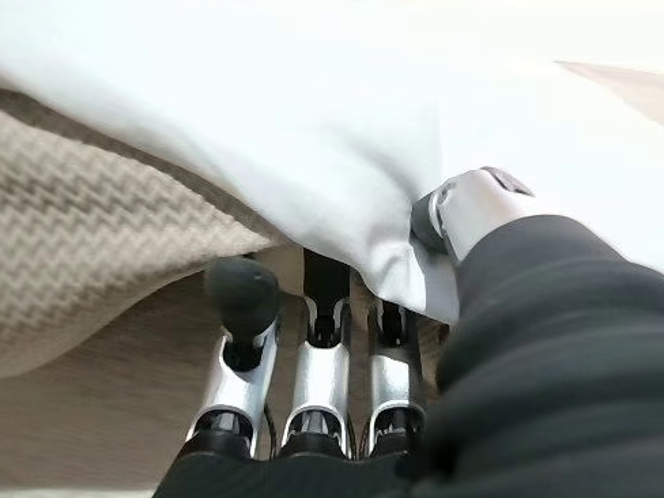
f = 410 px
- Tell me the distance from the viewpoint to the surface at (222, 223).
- 4.5 in
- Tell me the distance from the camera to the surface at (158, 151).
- 4.4 in
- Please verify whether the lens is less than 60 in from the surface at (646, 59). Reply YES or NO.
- NO
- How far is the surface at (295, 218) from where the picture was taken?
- 4.4 in
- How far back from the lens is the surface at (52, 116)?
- 4.4 in
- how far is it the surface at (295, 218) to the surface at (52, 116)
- 2.6 in
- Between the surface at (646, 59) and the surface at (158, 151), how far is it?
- 128.2 in
